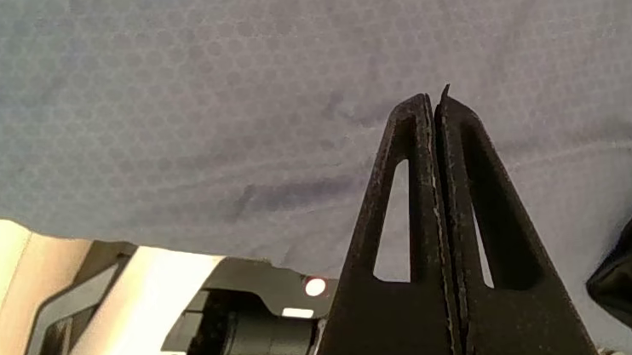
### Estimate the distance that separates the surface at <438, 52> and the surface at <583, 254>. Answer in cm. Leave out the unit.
19.1

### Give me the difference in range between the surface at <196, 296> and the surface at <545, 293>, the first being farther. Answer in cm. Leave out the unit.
66.8

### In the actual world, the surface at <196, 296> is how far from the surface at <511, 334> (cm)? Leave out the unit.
70.9

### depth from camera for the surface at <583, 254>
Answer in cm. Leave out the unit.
35.7

